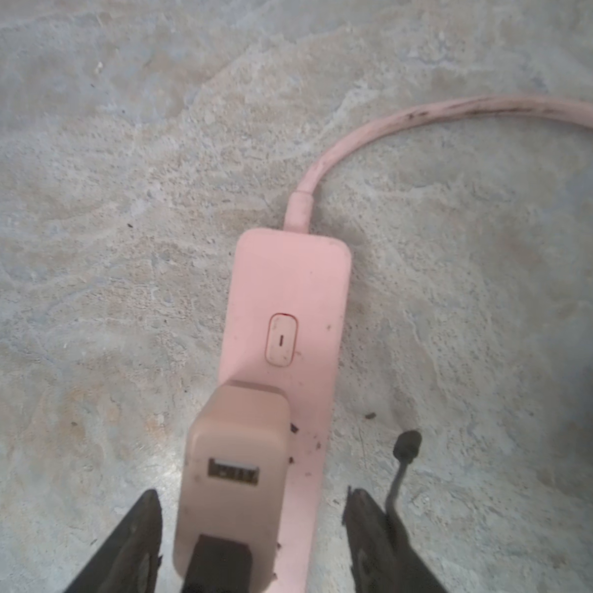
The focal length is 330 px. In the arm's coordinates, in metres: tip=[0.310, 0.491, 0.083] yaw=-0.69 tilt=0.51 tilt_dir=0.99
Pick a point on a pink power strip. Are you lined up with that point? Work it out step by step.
Pink power strip: pixel (291, 268)
Going straight down, the gripper lands at: (254, 504)
Error right in the picture ≈ 0.011 m
Error up in the picture ≈ 0.068 m
Picture right, in the arm's axes = (cos(yaw), sin(yaw)) = (cos(-0.69), sin(-0.69)) = (0.771, -0.637)
Picture up, in the arm's axes = (-sin(yaw), cos(yaw)) = (0.637, 0.771)
Move = error right × picture right + error up × picture up = 0.011 × (0.771, -0.637) + 0.068 × (0.637, 0.771) = (0.052, 0.045) m
New position = tip + move = (0.310, 0.491) + (0.052, 0.045) = (0.362, 0.536) m
Length of the move = √(0.052² + 0.045²) = 0.069 m
Lined up (within 0.02 m)? 0.069 ≥ 0.02, so no
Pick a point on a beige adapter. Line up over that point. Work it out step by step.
Beige adapter: pixel (239, 433)
Going straight down, the gripper lands at: (254, 504)
Error right in the picture ≈ -0.003 m
Error up in the picture ≈ 0.024 m
Picture right, in the arm's axes = (cos(yaw), sin(yaw)) = (cos(-0.69), sin(-0.69)) = (0.771, -0.637)
Picture up, in the arm's axes = (-sin(yaw), cos(yaw)) = (0.637, 0.771)
Move = error right × picture right + error up × picture up = -0.003 × (0.771, -0.637) + 0.024 × (0.637, 0.771) = (0.013, 0.020) m
New position = tip + move = (0.310, 0.491) + (0.013, 0.020) = (0.323, 0.511) m
Length of the move = √(0.013² + 0.020²) = 0.024 m
Lined up to begin with (within 0.02 m)? 0.024 ≥ 0.02, so no
